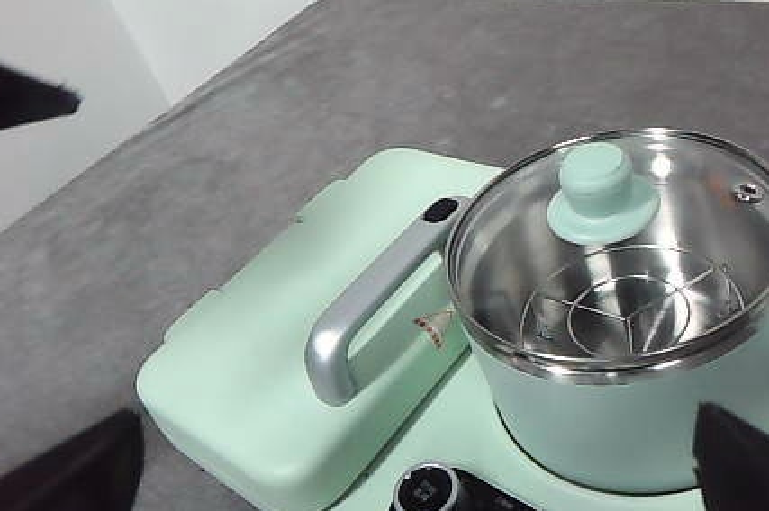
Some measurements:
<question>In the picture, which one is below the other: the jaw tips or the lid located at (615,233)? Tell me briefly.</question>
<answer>The jaw tips appear below the lid located at (615,233) in the picture.</answer>
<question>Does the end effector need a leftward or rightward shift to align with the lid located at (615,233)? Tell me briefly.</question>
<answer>Going by the photo, right.</answer>
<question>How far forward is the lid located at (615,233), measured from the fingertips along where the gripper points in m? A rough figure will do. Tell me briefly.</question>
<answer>0.22 m forward.</answer>
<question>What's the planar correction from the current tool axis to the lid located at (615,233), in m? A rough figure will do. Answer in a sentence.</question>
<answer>It's 0.08 m right and 0.05 m down in the gripper's frame.</answer>
